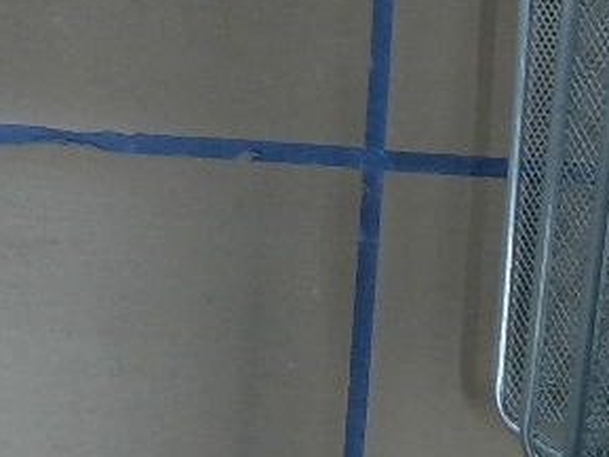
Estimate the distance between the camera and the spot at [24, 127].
Roughly 0.483 metres from the viewpoint.
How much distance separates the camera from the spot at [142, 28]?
0.476 metres.
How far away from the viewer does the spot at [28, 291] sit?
Maybe 0.489 metres.
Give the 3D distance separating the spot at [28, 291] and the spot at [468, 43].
Estimated: 0.242 metres.
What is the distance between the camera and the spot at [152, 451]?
Close to 0.491 metres.
